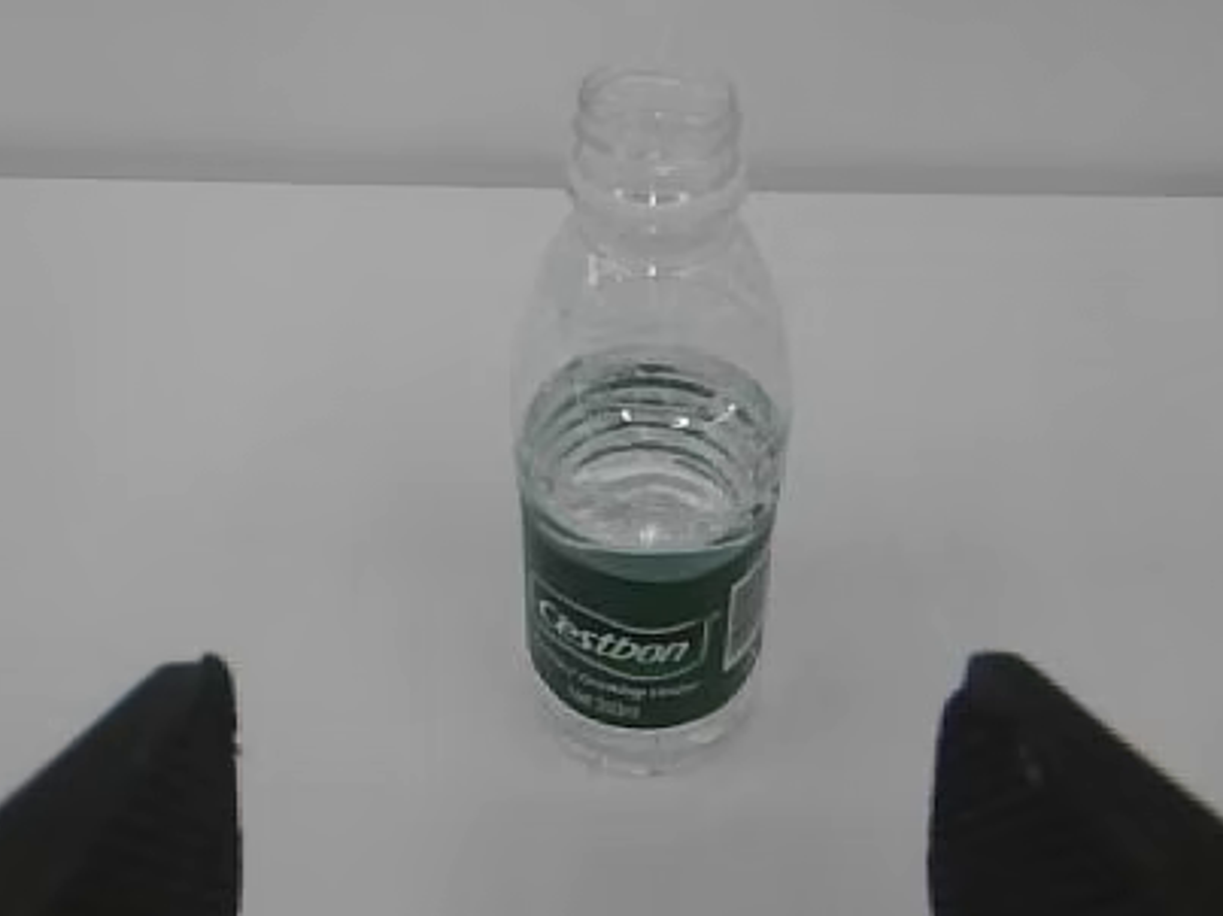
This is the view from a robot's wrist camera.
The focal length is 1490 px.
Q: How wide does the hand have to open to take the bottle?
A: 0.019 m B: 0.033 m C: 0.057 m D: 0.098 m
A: C
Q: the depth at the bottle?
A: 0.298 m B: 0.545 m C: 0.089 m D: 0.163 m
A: A
